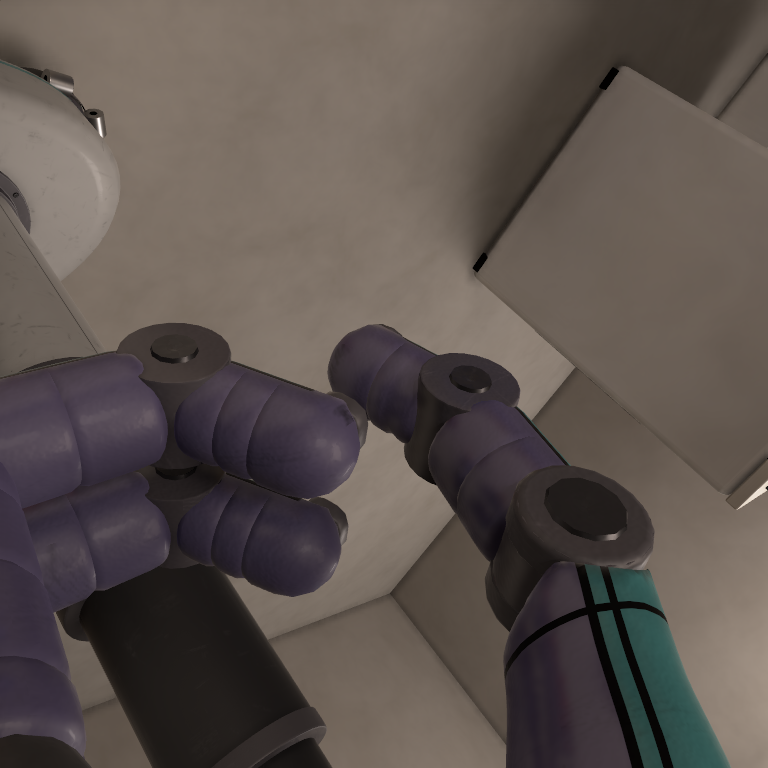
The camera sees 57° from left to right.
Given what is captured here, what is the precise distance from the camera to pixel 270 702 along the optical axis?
1.584 feet

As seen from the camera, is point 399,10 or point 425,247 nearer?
point 399,10

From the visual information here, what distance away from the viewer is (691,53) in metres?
2.103

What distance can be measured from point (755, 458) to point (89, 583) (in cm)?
186.0

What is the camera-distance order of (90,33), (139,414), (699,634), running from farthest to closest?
(699,634), (90,33), (139,414)

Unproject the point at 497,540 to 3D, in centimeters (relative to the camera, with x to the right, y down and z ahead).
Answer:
(1.1, 1.6, 7.1)

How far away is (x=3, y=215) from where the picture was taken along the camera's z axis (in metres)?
0.766

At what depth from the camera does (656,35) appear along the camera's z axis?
6.318 feet

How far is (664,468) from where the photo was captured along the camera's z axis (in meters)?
3.126

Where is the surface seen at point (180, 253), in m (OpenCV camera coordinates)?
(-0.405, -0.260, 1.407)

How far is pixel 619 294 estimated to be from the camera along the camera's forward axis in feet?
6.166

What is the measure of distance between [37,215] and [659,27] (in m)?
1.733

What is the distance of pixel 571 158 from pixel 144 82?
48.79 inches

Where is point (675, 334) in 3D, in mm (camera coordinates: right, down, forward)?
(739, -125, 1793)

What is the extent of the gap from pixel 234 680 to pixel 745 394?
1.560 m

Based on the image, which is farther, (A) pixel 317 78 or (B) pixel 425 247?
(B) pixel 425 247

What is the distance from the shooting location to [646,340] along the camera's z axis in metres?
1.836

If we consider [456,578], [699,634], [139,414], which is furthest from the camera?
[456,578]

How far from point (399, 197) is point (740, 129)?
4.776 feet

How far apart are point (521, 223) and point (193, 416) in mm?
2085

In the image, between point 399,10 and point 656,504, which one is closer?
point 399,10

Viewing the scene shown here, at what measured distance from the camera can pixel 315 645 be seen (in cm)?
340.6

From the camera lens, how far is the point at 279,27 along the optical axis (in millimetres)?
1208
